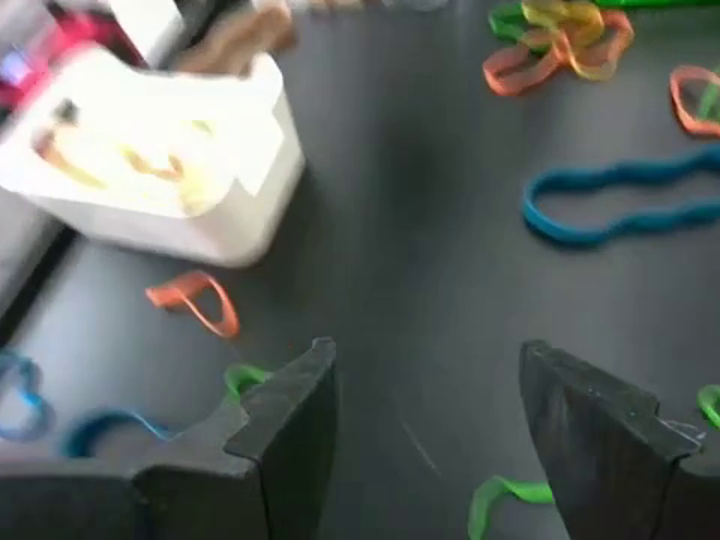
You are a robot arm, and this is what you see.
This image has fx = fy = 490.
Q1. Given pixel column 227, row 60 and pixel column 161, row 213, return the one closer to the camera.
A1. Pixel column 161, row 213.

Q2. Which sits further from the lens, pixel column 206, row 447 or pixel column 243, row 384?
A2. Pixel column 243, row 384.

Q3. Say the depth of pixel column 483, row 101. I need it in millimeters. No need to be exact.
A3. 402 millimetres.

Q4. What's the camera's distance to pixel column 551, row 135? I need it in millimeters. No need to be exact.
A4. 369 millimetres.

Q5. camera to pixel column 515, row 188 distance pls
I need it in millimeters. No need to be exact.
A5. 354 millimetres.

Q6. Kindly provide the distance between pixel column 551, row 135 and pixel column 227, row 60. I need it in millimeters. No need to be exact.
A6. 331 millimetres.

